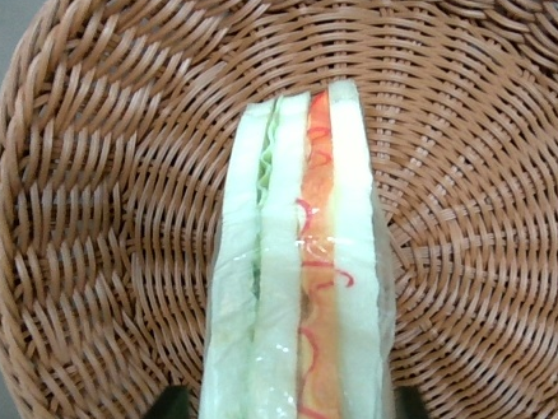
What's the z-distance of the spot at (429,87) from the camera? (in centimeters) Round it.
roughly 21 cm
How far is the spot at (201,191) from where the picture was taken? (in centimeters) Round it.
roughly 22 cm
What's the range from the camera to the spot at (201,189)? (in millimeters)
roughly 224 mm
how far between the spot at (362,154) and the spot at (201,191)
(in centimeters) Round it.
roughly 8 cm
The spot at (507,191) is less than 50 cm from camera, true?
yes
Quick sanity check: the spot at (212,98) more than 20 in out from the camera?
no
